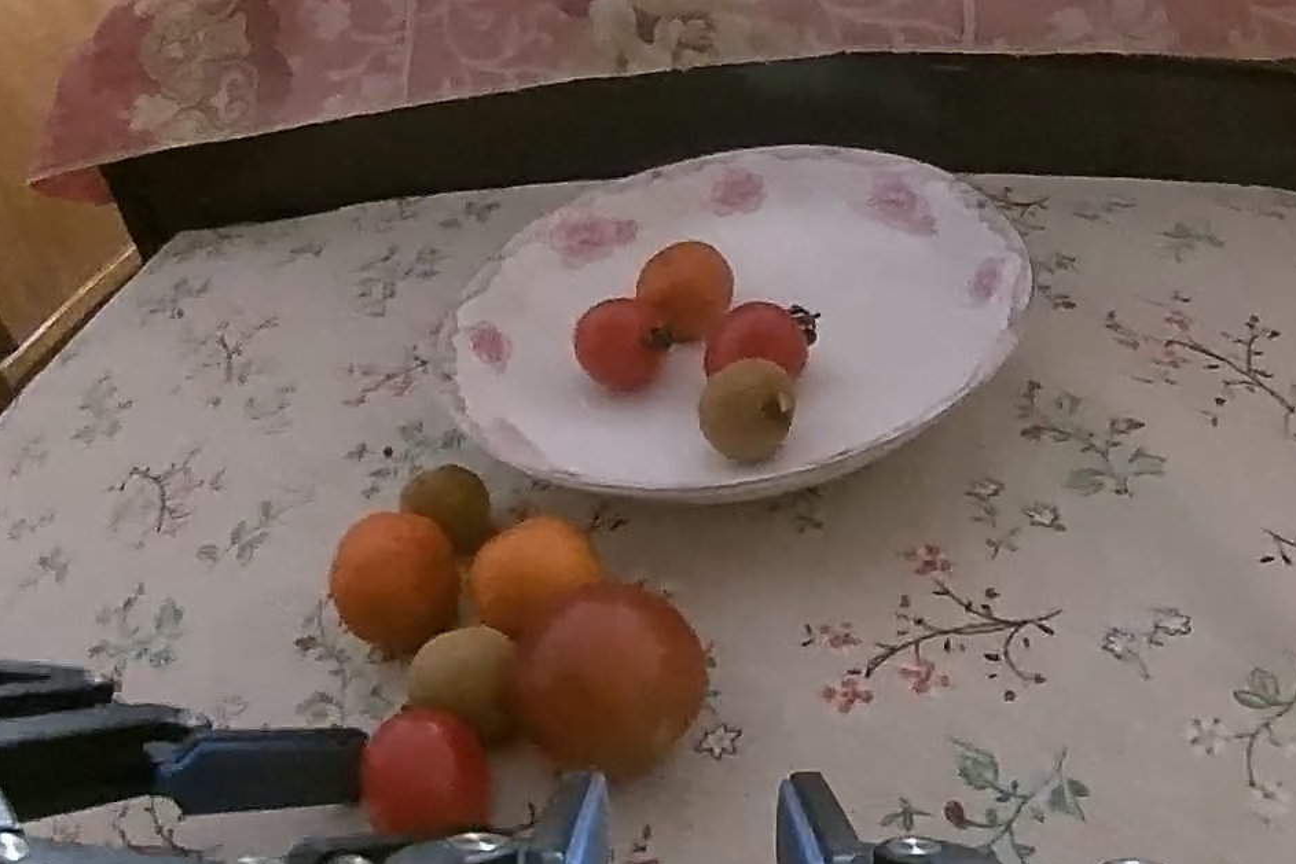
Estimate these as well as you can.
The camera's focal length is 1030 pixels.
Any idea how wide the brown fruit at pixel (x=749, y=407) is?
2.6 cm.
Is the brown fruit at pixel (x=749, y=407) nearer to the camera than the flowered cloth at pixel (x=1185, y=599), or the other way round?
The flowered cloth.
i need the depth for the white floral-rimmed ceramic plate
32.5 cm.
